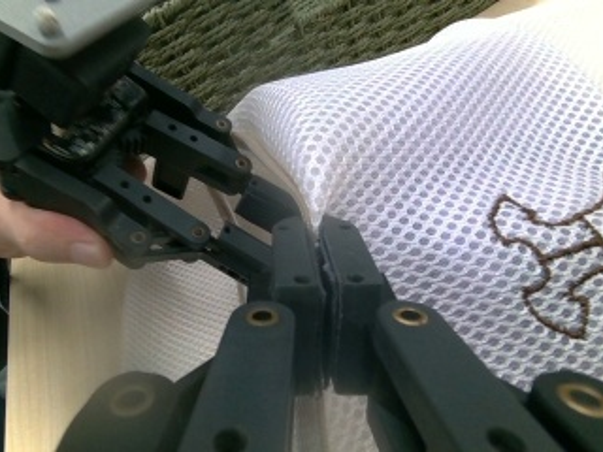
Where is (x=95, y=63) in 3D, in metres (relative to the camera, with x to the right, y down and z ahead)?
(-0.071, -0.056, 0.136)

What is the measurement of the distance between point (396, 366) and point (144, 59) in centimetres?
24.2

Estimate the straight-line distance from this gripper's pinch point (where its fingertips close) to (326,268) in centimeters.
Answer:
2.3

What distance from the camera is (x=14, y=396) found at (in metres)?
0.241

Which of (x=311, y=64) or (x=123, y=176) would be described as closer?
(x=123, y=176)

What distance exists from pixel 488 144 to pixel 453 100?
0.081ft

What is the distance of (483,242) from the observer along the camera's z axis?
15.4cm

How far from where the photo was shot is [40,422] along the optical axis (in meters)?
0.224

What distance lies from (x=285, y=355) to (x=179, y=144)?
0.454 feet

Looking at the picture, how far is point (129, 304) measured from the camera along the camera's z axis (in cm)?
24.8

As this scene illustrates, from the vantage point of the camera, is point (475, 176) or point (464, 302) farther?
point (475, 176)

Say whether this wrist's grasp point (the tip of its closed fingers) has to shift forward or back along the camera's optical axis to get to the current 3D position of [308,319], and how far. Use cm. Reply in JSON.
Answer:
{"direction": "back", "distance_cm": 3.2}

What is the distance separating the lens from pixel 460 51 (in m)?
0.202

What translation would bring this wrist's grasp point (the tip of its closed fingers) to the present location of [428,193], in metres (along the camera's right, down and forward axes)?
(0.049, -0.020, 0.054)

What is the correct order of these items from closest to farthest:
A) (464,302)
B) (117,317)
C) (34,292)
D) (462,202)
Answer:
(464,302) < (462,202) < (117,317) < (34,292)

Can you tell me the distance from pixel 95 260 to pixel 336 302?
0.375 ft

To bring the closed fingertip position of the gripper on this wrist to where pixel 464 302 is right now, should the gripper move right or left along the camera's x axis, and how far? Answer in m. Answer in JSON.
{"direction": "right", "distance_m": 0.054}

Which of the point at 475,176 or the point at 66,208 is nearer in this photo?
the point at 66,208

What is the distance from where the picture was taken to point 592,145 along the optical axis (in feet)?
0.620

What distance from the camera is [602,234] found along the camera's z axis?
0.158 metres

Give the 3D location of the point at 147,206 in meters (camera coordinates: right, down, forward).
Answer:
(-0.059, -0.008, 0.154)

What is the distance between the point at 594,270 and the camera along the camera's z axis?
15.0 centimetres

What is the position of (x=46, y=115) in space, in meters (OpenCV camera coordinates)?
(-0.091, -0.039, 0.139)

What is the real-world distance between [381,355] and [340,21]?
275 mm

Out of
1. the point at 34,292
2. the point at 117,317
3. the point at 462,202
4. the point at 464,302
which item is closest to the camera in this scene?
the point at 464,302

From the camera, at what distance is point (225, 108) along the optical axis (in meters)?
0.288

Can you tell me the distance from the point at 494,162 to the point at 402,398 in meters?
0.144
